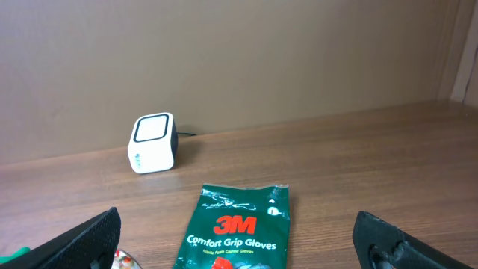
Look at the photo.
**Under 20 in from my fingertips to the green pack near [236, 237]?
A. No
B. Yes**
B. Yes

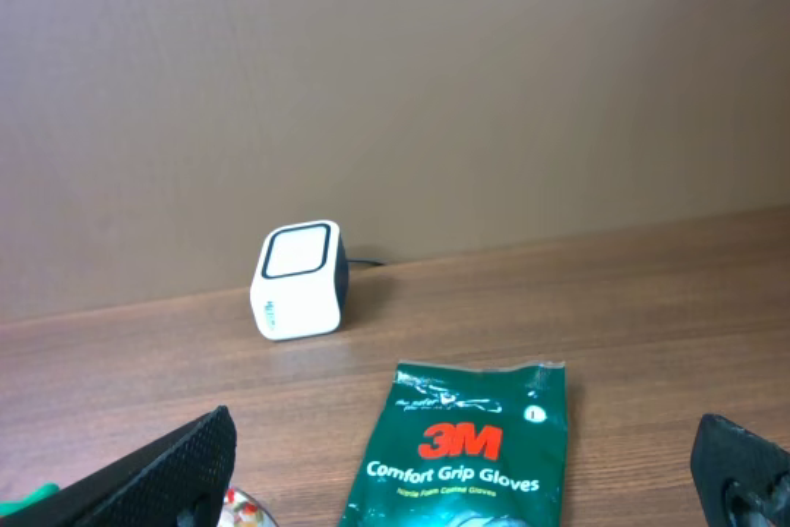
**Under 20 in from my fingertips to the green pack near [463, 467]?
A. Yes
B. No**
A. Yes

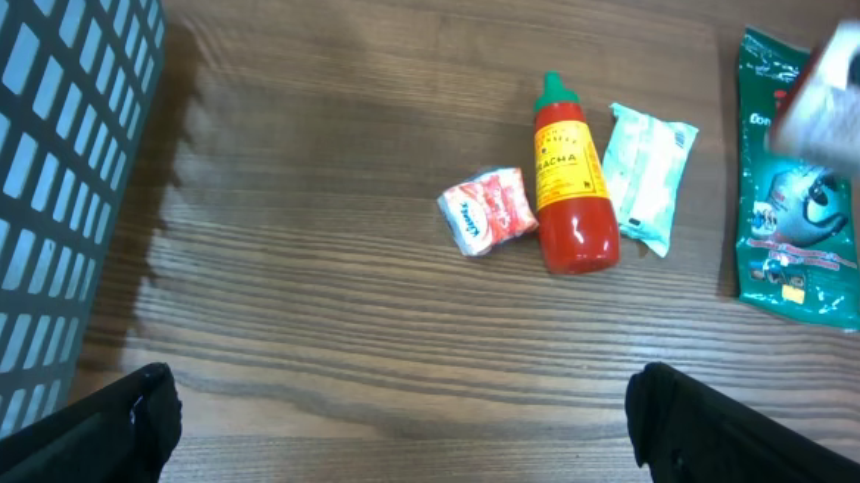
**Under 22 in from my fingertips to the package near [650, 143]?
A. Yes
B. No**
A. Yes

